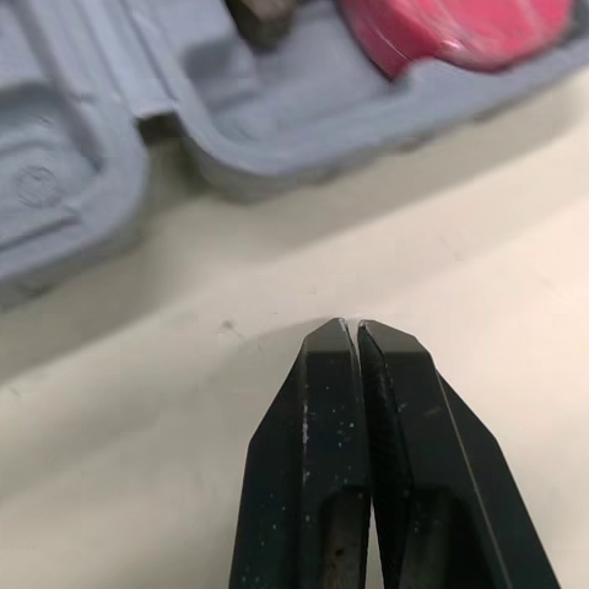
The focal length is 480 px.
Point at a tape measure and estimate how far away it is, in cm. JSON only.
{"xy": [450, 26], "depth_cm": 10.5}
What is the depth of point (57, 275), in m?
0.08
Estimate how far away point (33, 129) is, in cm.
9.2
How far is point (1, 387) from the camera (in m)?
0.09
